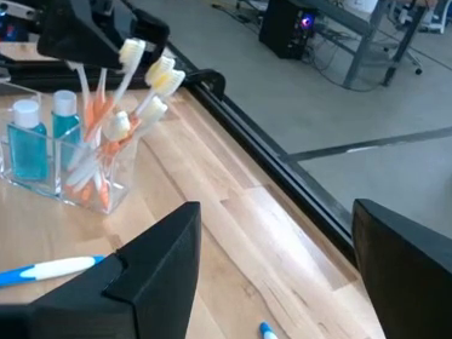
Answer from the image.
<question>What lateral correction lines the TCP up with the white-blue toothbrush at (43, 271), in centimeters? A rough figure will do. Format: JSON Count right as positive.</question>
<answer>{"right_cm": -19}</answer>
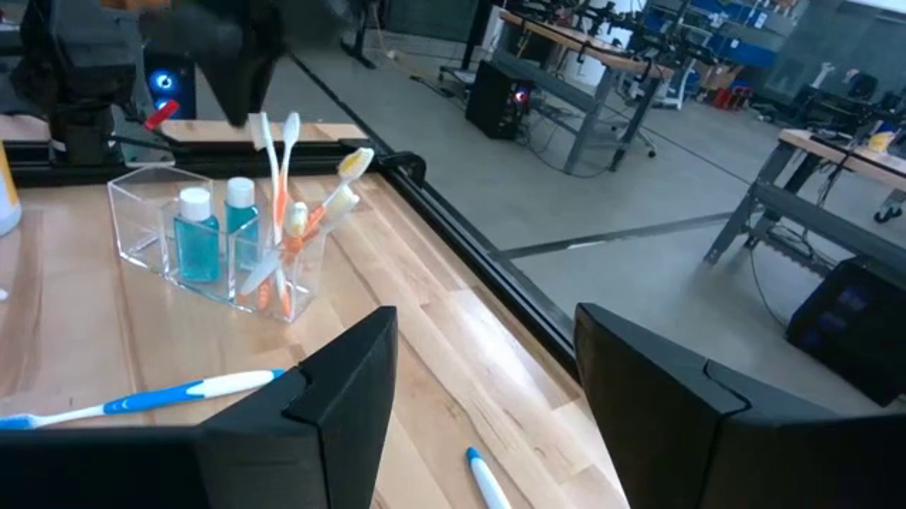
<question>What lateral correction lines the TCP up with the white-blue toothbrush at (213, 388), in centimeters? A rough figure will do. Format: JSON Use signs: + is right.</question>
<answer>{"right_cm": -19}</answer>
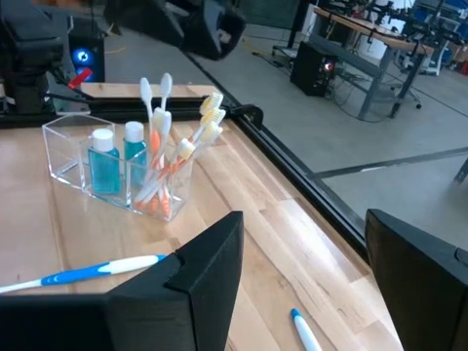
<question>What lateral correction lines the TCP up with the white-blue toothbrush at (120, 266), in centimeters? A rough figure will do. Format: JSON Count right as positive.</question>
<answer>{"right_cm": -18}</answer>
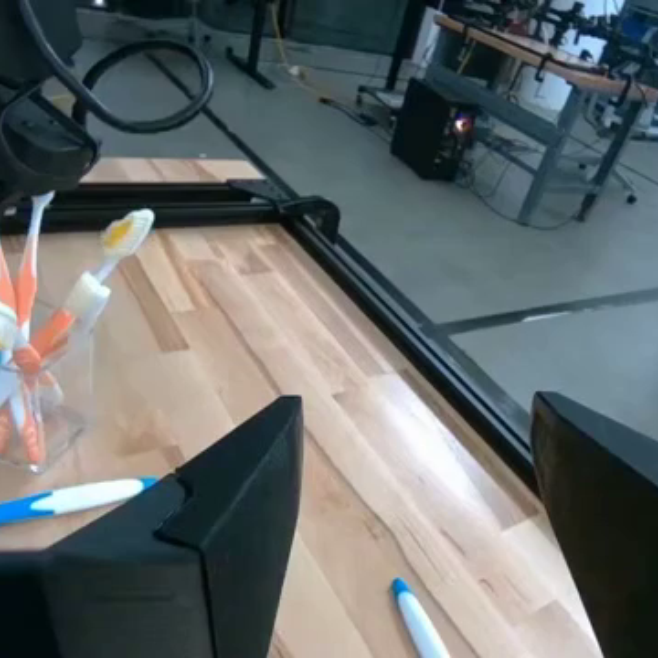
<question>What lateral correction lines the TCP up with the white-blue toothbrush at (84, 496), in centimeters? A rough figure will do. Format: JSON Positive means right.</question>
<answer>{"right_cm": -18}</answer>
